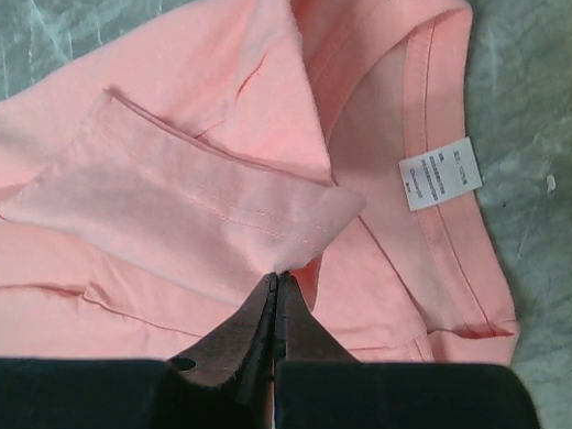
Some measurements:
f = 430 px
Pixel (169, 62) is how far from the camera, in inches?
It's roughly 8.8 in from the lens.
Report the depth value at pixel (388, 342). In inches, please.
Its depth is about 9.3 in.
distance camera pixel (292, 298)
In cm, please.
It's 11.7 cm away.
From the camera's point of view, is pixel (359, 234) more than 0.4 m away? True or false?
false
